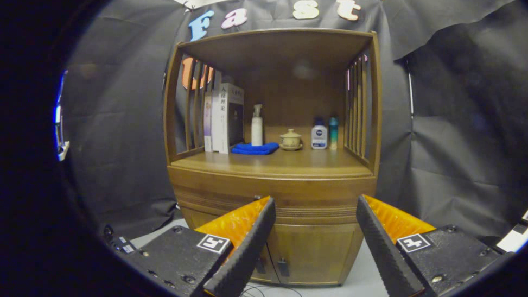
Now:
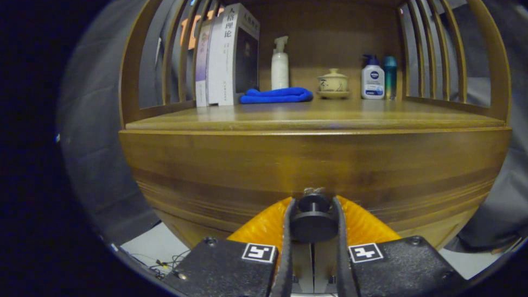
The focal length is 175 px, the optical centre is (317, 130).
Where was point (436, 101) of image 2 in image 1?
[353, 153]
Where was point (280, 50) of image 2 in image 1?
[257, 115]
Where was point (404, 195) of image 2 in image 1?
[295, 205]
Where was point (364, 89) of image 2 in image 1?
[312, 143]
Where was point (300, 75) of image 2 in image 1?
[271, 131]
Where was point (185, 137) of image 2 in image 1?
[211, 175]
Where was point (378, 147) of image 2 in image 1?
[279, 185]
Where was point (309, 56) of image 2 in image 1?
[276, 117]
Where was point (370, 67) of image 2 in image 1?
[316, 127]
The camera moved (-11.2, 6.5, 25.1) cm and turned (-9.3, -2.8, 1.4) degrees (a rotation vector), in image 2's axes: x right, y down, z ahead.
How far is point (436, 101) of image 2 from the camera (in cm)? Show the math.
Match in image 1: (353, 153)
Lens distortion: too large to triangulate
Depth by eye ≈ 31.0 cm
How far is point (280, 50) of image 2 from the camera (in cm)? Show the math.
Match in image 1: (257, 115)
Lens distortion: too large to triangulate
Depth by eye ≈ 41.2 cm
